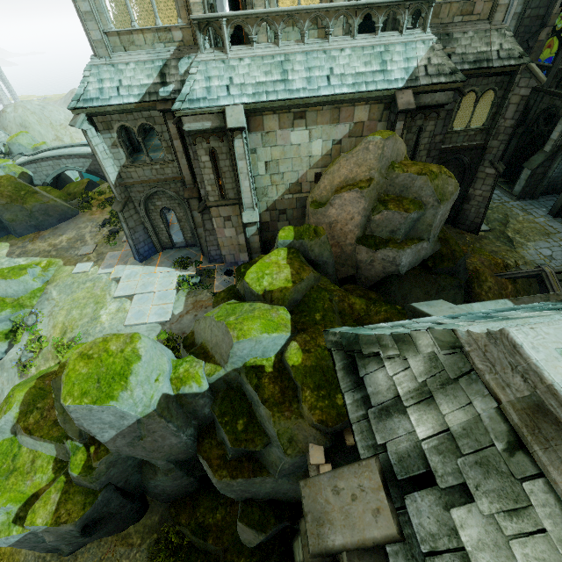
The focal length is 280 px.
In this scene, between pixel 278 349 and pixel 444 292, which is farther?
pixel 444 292

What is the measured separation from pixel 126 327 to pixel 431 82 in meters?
17.7

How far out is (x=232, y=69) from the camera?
36.1 feet

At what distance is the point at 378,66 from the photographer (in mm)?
11266

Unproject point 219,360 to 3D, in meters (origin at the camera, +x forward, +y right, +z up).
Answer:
(8.85, -1.95, -2.50)

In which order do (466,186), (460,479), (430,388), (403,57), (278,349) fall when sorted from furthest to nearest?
(466,186), (403,57), (278,349), (430,388), (460,479)

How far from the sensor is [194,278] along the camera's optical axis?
16500 mm

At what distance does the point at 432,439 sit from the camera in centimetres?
288

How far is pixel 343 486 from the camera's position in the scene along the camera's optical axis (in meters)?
3.27

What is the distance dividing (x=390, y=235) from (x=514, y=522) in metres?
10.6

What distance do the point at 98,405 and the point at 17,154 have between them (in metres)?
45.2

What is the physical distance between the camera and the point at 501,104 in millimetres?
14430

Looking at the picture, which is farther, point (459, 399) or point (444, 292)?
point (444, 292)

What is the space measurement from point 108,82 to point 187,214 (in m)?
6.88

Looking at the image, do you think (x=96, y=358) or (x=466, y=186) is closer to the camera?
(x=96, y=358)

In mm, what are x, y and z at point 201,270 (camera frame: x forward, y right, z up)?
(17281, -4887, 675)

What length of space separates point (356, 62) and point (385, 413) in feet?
42.8

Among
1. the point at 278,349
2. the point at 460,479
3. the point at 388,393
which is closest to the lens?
the point at 460,479

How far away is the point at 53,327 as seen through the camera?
50.4 ft

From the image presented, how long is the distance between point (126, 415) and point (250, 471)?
3819mm

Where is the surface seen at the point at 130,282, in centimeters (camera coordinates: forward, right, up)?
(1662, -891, -8)

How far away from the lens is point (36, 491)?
29.2 feet

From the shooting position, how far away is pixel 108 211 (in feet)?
77.5
